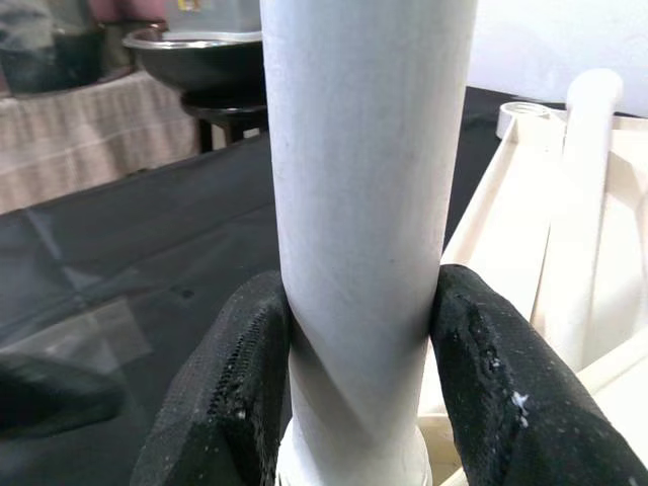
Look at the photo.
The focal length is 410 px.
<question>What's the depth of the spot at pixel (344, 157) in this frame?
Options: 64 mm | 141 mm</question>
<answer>64 mm</answer>
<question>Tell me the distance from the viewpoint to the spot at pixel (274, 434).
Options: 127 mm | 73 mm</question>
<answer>73 mm</answer>
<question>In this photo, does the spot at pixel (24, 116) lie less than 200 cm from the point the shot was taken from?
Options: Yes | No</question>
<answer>Yes</answer>
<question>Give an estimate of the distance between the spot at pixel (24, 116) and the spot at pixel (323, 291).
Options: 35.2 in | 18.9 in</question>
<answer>35.2 in</answer>
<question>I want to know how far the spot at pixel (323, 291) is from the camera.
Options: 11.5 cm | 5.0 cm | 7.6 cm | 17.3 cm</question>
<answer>7.6 cm</answer>
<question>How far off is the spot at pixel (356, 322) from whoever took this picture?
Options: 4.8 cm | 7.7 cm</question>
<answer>7.7 cm</answer>
